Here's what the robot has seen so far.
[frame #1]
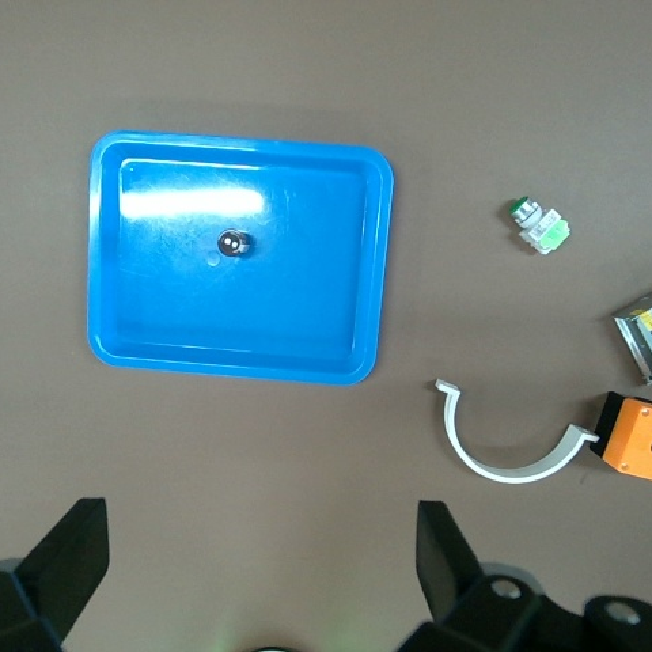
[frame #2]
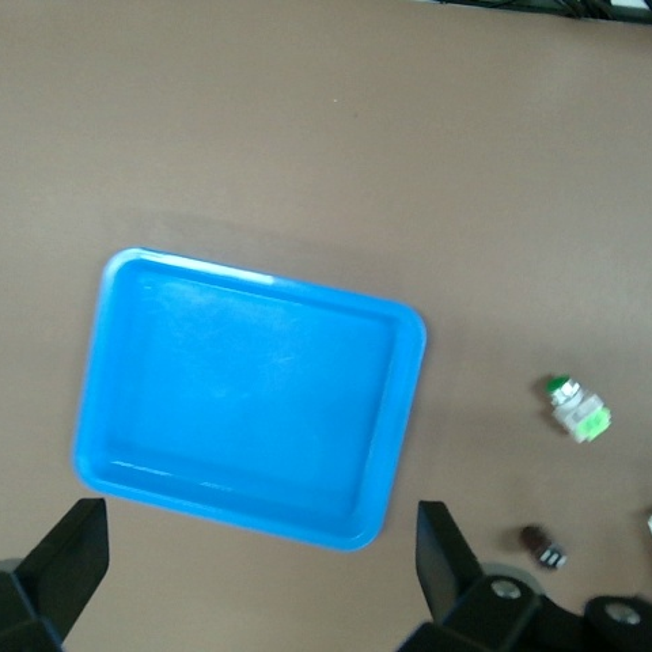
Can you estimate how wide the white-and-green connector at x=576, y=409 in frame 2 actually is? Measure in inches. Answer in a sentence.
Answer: The width across the white-and-green connector at x=576, y=409 in frame 2 works out to 1.8 inches.
